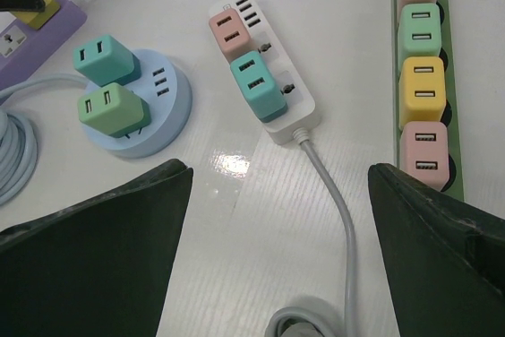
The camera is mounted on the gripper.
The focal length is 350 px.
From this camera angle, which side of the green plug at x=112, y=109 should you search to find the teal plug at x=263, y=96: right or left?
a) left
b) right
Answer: b
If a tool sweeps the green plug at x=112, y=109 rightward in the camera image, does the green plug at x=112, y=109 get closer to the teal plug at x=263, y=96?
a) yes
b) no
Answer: a
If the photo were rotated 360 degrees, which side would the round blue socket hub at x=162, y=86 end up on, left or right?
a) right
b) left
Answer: b
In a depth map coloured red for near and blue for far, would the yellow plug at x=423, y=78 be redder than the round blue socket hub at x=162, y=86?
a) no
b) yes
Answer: b
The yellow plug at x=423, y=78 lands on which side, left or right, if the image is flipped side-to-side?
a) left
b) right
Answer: a
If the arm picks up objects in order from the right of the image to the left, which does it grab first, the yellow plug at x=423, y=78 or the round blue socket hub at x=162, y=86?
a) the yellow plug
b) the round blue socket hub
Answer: a
